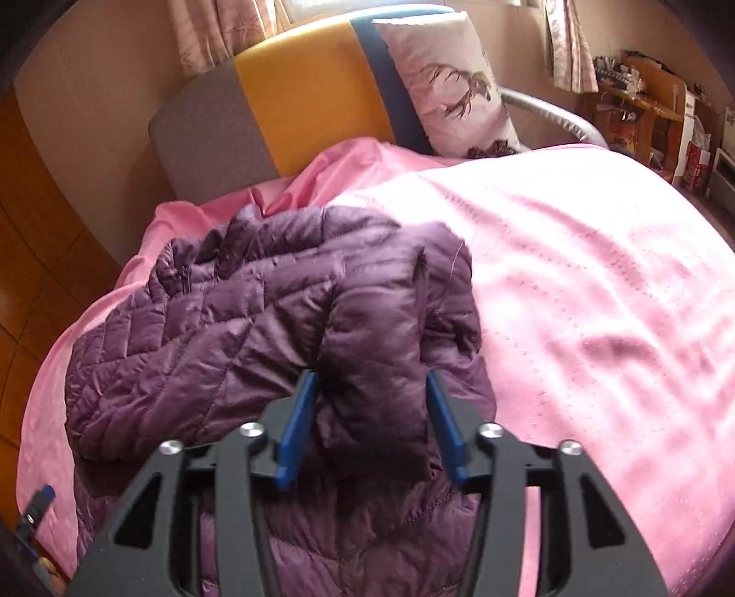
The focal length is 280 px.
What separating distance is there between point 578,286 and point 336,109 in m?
0.836

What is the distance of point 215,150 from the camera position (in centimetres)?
71.6

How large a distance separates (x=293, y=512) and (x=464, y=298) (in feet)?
0.524

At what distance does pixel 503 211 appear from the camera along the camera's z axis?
0.808 ft

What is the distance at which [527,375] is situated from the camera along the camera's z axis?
0.161 meters

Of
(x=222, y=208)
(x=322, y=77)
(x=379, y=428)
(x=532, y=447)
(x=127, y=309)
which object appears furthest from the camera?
(x=222, y=208)

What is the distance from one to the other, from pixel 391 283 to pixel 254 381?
90 millimetres

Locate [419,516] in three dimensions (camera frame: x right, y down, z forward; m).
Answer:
(0.027, 0.107, 0.113)

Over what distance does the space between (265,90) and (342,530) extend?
0.986 m

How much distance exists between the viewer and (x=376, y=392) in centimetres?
11.4

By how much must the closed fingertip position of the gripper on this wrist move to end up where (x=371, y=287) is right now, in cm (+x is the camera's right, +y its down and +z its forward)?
(0.1, -4.6, 0.4)

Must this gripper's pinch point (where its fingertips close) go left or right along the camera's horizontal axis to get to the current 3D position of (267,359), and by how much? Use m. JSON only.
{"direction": "left", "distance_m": 0.055}

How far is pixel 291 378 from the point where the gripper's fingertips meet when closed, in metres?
0.041

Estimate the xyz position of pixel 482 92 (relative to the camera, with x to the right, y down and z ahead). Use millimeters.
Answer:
(344, -638, 605)

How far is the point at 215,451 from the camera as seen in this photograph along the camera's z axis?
68mm

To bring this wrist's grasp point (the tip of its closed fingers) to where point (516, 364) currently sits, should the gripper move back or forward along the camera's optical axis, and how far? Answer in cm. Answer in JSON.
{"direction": "forward", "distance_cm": 3.9}

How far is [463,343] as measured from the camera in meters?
0.158

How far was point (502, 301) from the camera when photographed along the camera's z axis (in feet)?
0.651

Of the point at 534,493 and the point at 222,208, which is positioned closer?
the point at 534,493

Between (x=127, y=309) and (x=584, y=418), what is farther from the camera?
(x=127, y=309)

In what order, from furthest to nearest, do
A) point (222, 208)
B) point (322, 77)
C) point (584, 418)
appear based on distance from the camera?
point (222, 208), point (322, 77), point (584, 418)

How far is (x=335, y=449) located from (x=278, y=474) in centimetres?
5.8

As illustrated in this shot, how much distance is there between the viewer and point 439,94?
612mm

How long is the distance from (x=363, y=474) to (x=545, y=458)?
8.4cm

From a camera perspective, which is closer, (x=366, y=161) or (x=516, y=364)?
(x=516, y=364)

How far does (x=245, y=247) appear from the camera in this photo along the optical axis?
26.7 cm

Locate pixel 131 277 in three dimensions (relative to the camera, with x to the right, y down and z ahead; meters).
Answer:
(-0.607, -0.077, 0.534)
